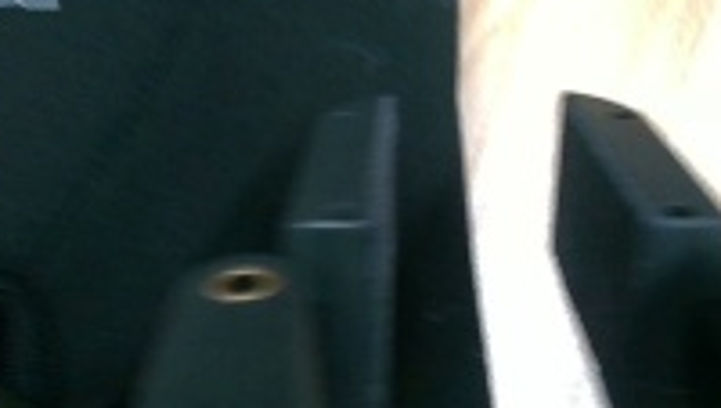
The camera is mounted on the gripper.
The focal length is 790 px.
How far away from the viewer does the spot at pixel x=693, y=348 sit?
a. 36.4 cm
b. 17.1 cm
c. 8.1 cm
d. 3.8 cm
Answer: c
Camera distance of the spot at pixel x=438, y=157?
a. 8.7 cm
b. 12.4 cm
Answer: b
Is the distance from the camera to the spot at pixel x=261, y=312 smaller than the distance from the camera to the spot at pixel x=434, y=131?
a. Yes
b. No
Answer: a
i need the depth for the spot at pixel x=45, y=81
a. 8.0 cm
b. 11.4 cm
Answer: b
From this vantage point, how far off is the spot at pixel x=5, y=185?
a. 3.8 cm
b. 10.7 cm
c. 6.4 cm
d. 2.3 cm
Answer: b
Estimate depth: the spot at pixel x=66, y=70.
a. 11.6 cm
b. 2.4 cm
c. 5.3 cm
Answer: a
